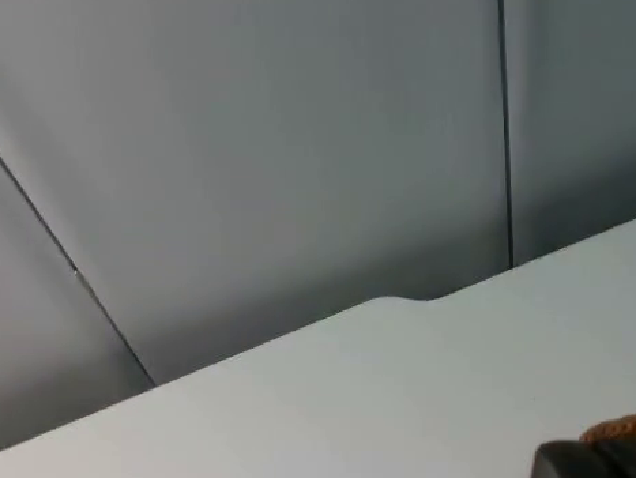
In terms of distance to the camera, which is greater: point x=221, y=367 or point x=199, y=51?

Point x=221, y=367.

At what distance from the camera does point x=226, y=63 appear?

About 24.2 inches.

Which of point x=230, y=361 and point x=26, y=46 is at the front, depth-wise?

Point x=26, y=46.

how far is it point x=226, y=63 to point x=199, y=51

About 0.9 inches.

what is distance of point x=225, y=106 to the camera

About 25.3 inches.

